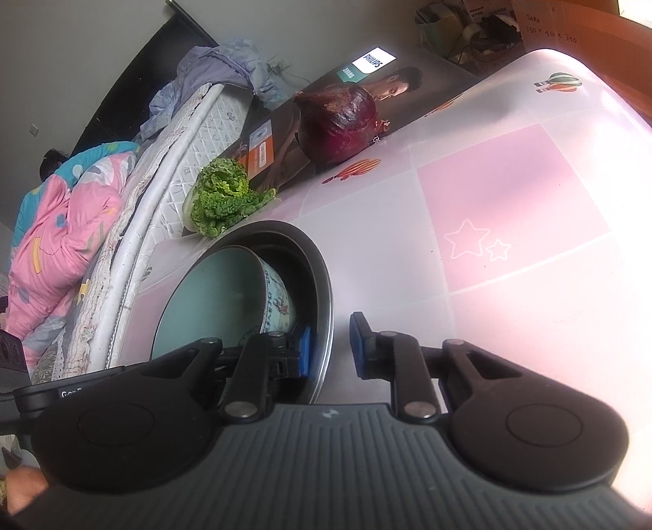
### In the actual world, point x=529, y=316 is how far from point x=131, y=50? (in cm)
Somewhere around 188 centimeters.

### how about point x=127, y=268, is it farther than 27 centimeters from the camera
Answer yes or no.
Yes.

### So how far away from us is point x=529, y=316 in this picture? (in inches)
Close to 5 inches.

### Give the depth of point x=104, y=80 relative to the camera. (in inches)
47 inches or so.

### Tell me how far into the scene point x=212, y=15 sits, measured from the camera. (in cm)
About 105 centimeters from the camera.

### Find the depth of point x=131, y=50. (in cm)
Maybe 111 centimeters.

